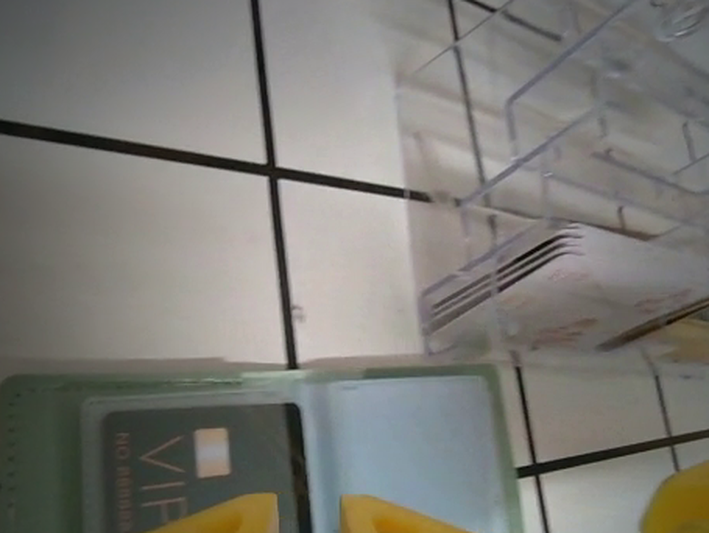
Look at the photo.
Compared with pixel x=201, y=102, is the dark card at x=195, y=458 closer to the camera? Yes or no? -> Yes.
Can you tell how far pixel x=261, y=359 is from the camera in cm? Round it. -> 17 centimetres.
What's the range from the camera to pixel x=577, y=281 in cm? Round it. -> 19 centimetres.
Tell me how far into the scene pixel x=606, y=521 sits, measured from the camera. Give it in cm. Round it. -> 24 centimetres.
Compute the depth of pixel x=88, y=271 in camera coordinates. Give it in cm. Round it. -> 14 centimetres.
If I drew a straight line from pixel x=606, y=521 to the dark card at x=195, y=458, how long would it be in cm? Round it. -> 18 centimetres.
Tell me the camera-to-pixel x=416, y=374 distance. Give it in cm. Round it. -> 20 centimetres.
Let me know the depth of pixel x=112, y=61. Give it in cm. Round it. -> 16 centimetres.
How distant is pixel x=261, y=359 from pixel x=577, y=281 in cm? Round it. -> 10 centimetres.
